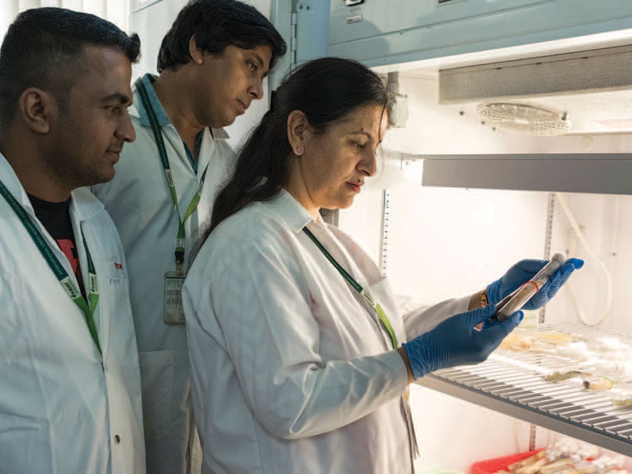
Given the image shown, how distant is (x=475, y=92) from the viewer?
1704 mm

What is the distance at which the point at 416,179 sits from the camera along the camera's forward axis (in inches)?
78.9

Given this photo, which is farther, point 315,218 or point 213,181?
point 213,181

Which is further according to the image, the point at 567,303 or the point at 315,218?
the point at 567,303

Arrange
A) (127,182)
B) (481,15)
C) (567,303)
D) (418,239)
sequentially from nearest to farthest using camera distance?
(481,15), (127,182), (418,239), (567,303)

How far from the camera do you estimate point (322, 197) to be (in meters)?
1.41

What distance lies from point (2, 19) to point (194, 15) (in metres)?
1.80

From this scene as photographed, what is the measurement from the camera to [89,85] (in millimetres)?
1206

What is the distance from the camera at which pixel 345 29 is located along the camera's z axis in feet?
5.78

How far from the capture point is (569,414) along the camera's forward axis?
4.92ft

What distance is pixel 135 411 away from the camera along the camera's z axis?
4.40 ft

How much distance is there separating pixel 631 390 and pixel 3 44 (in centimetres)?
167

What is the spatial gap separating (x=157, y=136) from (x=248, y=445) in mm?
829

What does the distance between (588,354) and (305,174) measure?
3.66ft

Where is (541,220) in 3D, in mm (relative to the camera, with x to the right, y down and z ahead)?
(833, -62, 2441)

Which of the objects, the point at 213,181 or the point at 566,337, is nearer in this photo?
the point at 213,181

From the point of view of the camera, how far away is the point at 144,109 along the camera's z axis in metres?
1.69

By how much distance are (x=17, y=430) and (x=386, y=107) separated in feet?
3.11

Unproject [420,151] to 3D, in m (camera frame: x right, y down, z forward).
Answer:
(0.32, -0.26, 2.02)

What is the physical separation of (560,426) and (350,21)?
1124mm

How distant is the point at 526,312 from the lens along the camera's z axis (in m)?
2.14

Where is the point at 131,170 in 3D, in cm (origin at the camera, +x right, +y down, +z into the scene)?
(-46, -16, 160)

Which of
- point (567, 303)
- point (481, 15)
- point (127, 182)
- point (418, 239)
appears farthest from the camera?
point (567, 303)
